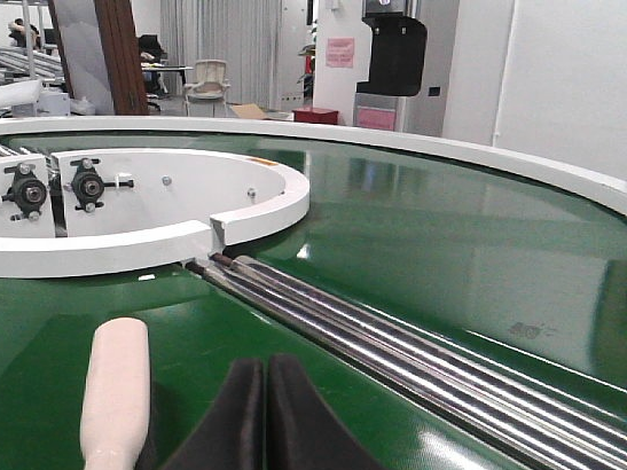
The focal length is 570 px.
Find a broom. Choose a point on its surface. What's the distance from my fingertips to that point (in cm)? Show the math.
Where the fingertips would meet: at (263, 396), depth ≈ 12.0 cm
Broom: at (114, 394), depth ≈ 32.6 cm
Forward = object depth − fingertip depth = 32.6 − 12.0 = 20.6 cm
Right of the fingertips ≈ -8.6 cm
Down from the fingertips ≈ 5.1 cm
Total distance = √(forward² + right² + down²) = √(20.6² + (-8.6)² + 5.1²) = 22.9 cm
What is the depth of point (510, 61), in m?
3.337
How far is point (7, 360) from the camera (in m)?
0.467
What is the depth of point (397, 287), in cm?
63.4
